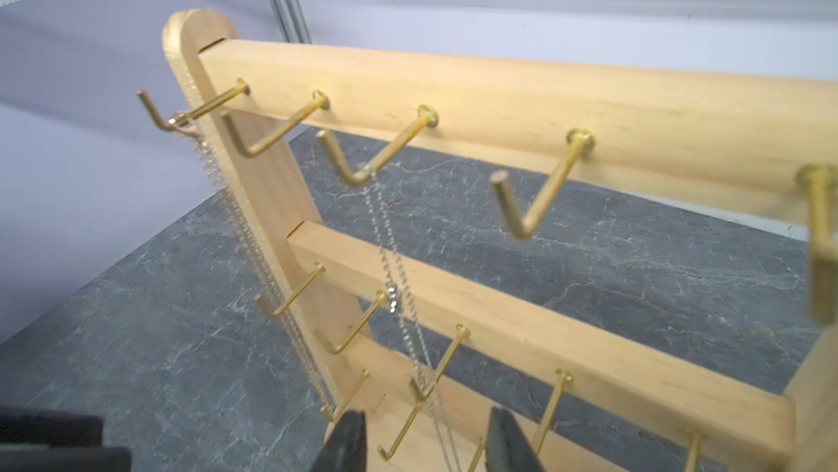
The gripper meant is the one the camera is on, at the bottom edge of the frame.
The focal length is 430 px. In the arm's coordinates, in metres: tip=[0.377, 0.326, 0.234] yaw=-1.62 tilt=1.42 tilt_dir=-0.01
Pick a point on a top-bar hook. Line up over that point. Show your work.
Top-bar hook: pixel (428, 117)
Where the gripper would land: below the picture
Gap right in the picture ≈ 0.010 m
Gap up in the picture ≈ 0.055 m
Picture right, in the arm's axes = (cos(yaw), sin(yaw)) = (cos(-1.62), sin(-1.62)) = (-0.049, -0.999)
Picture up, in the arm's axes = (-sin(yaw), cos(yaw)) = (0.999, -0.049)
Move = gap right · picture right + gap up · picture up = 0.010 · (-0.049, -0.999) + 0.055 · (0.999, -0.049) = (0.054, -0.013) m
Target = tip + move = (0.377, 0.326) + (0.054, -0.013) = (0.431, 0.313) m
Distance to move = √(0.054² + (-0.013)²) = 0.056 m
Lined up before the move (within 0.02 m)? 0.056 ≥ 0.02, so no
